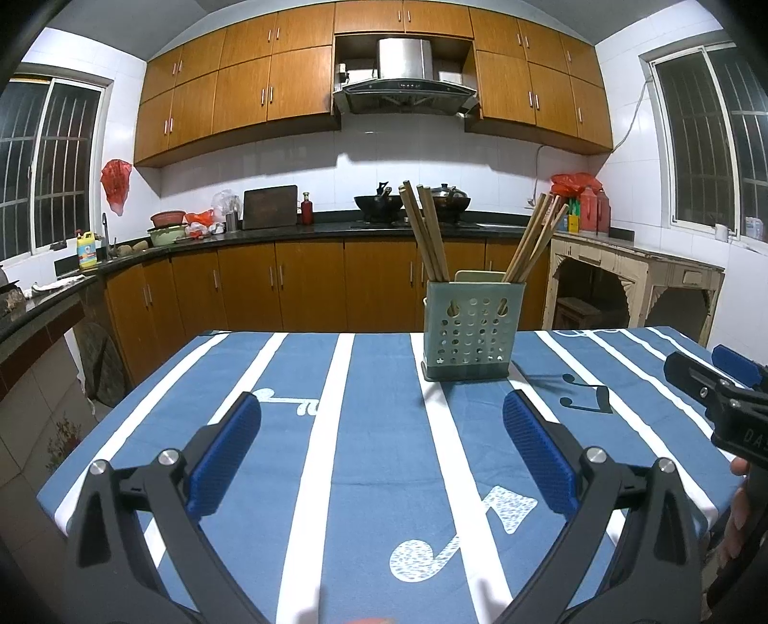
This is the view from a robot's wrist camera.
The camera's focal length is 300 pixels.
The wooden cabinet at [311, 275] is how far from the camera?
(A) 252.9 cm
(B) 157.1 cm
B
